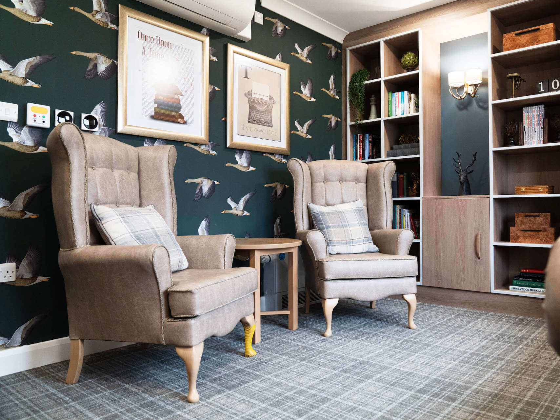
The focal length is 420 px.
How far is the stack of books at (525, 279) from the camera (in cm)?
320.9
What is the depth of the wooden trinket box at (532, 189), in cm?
321.9
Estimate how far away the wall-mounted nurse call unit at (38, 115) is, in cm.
220.9
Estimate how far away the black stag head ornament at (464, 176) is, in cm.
364.5
